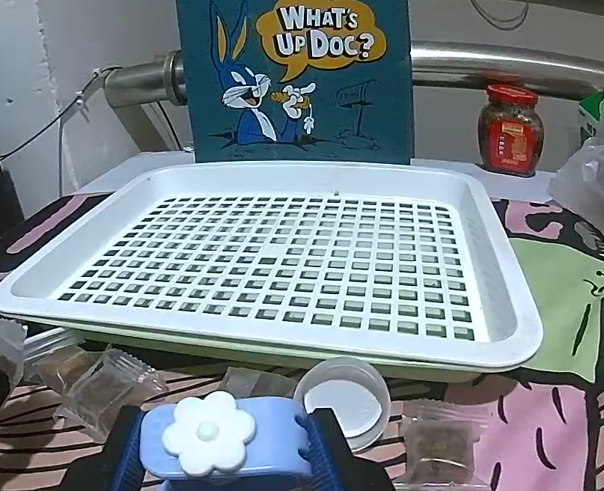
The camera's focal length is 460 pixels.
Of the two, the spot at x=490, y=444 and the spot at x=267, y=177, the one nearest the camera is the spot at x=490, y=444.
By my estimate, the spot at x=397, y=4 is 42.7 cm from the camera.
The spot at x=301, y=364 has a depth from the camera of 20.5 cm.
The estimated depth of the spot at x=387, y=265 from the camera is 29.9 cm.
Weighing the spot at x=354, y=375 against the spot at x=454, y=11 for camera distance, the nearer is the spot at x=354, y=375.
